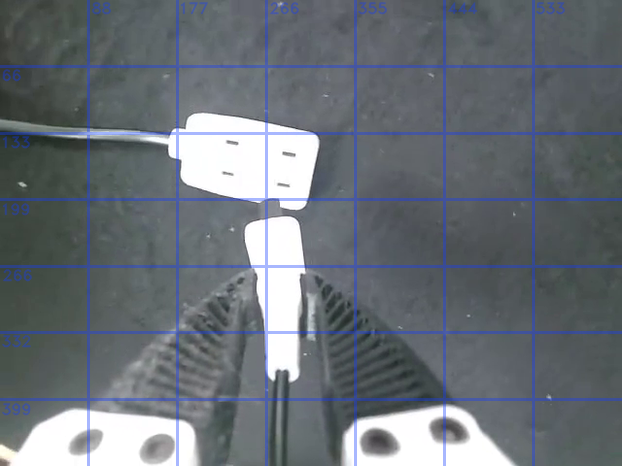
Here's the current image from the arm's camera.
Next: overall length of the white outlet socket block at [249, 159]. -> approximately 0.058 m
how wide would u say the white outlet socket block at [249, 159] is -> approximately 0.031 m
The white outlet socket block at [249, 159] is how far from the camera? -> approximately 0.169 m
